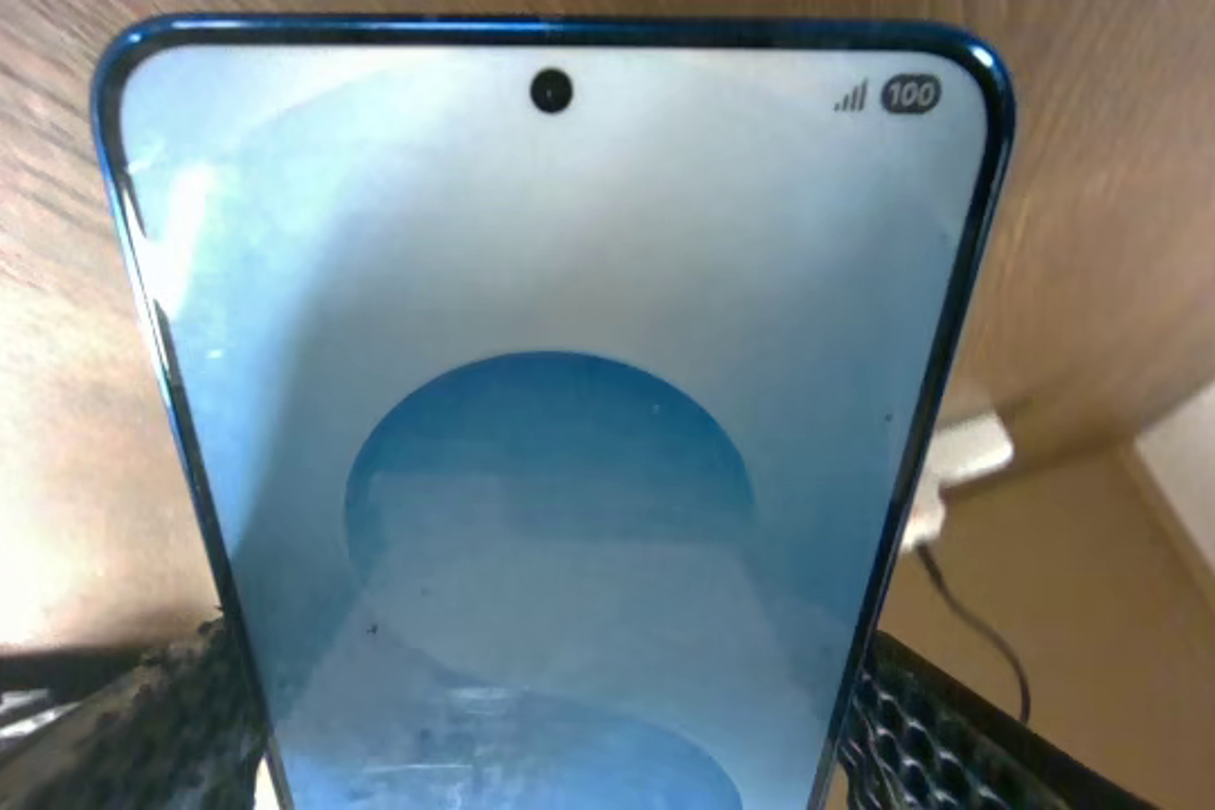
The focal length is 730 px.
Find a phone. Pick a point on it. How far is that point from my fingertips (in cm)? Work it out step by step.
Where the fingertips would meet: at (559, 664), depth ≈ 9.5 cm
Phone: at (556, 257), depth ≈ 6.3 cm
Forward = object depth - fingertip depth = 6.3 - 9.5 = -3.2 cm
Right of the fingertips ≈ 0.0 cm
Down from the fingertips ≈ -4.7 cm
Straight-line distance = √(forward² + right² + down²) = √((-3.2)² + 0.0² + (-4.7)²) = 5.7 cm
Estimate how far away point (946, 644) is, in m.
0.81
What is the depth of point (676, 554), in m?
0.08
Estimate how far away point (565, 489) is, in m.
0.07
